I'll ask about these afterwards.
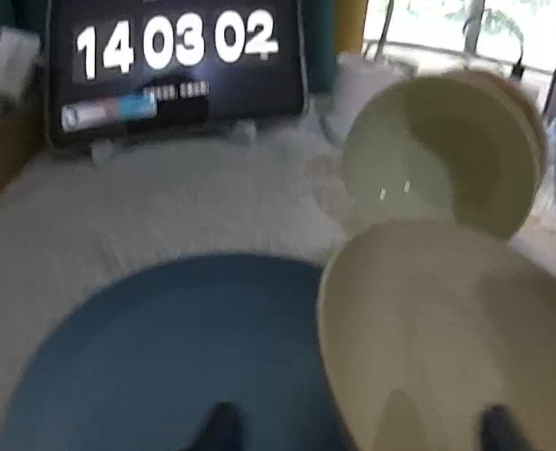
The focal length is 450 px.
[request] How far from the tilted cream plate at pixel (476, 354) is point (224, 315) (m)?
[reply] 0.120 m.
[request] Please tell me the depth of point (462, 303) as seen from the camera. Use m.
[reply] 0.184 m.
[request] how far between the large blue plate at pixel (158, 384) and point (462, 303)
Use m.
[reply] 0.142 m.
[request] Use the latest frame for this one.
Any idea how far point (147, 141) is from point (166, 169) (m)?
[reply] 0.063 m.
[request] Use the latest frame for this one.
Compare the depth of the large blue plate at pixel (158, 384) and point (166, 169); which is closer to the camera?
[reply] The large blue plate at pixel (158, 384).
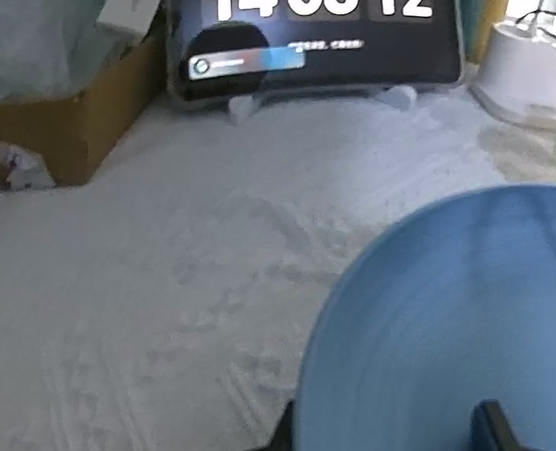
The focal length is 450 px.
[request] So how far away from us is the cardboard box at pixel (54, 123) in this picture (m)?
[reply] 0.253 m.
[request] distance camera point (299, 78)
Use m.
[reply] 0.341 m.
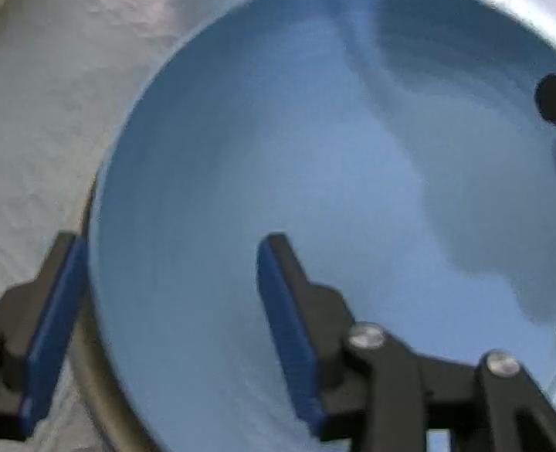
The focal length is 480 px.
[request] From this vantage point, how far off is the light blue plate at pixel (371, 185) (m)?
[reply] 0.162 m.
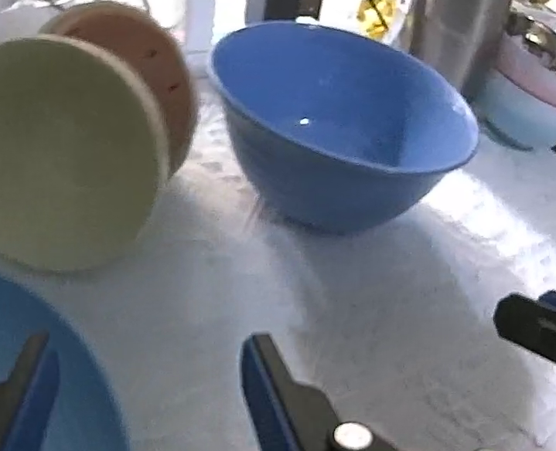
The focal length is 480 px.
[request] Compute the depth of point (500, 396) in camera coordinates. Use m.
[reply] 0.235 m.
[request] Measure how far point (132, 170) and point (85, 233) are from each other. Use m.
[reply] 0.041 m.
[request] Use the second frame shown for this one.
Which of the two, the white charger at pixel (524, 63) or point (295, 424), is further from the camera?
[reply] The white charger at pixel (524, 63).
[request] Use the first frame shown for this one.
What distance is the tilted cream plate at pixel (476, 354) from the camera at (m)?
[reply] 0.169 m.
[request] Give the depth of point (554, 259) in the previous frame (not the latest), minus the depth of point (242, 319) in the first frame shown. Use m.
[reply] -0.055 m.
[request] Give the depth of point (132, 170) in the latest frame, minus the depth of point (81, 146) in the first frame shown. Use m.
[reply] -0.172 m.
